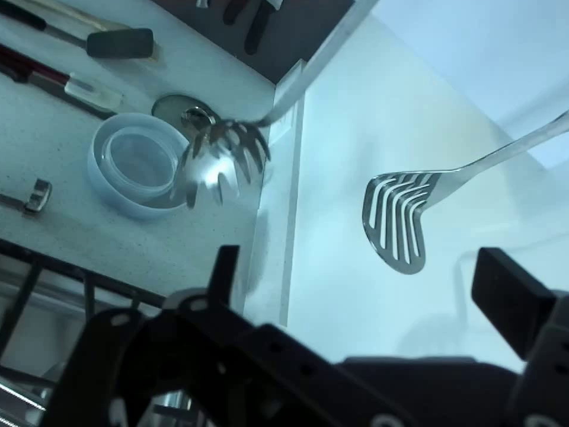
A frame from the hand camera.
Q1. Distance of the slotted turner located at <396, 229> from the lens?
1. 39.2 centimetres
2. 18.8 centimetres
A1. 1

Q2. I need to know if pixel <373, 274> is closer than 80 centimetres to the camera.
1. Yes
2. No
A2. 1

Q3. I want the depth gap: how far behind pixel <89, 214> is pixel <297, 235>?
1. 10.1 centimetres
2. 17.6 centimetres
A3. 1

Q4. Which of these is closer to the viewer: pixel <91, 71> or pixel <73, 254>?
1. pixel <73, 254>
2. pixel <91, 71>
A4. 1

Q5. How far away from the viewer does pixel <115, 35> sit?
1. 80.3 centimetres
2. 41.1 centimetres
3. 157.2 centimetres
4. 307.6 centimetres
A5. 1

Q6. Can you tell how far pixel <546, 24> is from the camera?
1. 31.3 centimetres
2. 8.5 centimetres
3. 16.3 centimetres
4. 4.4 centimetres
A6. 1

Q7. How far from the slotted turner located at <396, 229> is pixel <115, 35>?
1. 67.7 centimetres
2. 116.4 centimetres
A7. 1

